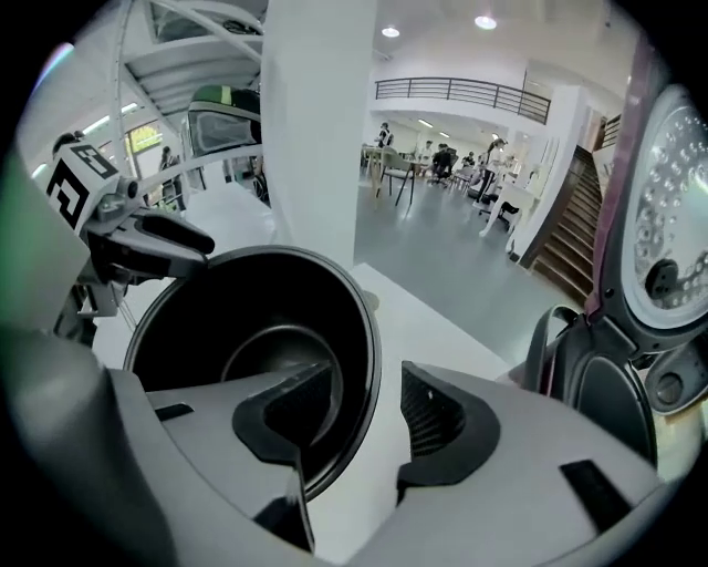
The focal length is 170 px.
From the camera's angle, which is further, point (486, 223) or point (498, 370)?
point (486, 223)

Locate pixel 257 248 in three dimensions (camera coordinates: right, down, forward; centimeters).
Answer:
(-12.0, -3.9, 17.2)

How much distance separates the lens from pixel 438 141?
3.678 metres

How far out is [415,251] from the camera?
157.7 cm

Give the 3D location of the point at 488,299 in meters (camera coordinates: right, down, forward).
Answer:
(1.043, 0.143, 1.185)

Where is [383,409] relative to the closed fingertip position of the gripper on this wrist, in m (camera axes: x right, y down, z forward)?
(0.036, 0.117, 0.085)

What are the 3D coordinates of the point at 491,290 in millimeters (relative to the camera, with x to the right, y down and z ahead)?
(1140, 74, 1254)

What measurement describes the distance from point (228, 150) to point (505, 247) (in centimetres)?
270.1

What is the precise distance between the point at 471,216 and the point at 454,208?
0.340 m

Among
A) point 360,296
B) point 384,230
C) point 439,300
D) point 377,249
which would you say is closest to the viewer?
point 360,296

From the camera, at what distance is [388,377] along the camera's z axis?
0.226m

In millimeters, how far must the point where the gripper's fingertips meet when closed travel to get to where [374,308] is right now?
217

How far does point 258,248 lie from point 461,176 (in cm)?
490.9

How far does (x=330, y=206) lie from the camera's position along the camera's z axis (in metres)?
0.524

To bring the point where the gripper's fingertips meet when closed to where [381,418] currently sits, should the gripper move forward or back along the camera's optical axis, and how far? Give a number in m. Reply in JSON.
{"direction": "forward", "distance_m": 0.076}

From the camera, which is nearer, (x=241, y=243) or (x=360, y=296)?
(x=360, y=296)

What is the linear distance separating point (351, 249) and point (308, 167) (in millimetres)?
379

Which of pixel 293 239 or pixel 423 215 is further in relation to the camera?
pixel 423 215

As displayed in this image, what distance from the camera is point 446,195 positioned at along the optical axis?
3152mm

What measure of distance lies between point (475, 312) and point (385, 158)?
2.098 metres

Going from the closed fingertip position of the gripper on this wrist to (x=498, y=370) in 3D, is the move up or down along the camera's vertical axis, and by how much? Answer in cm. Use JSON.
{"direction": "down", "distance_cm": 11.3}

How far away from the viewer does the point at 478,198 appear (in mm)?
2929

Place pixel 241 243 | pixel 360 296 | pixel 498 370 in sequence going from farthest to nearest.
pixel 241 243
pixel 498 370
pixel 360 296

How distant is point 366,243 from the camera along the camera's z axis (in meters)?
1.637

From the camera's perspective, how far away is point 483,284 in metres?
1.308

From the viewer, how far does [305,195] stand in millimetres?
452

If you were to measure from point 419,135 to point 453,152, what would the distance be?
1335 millimetres
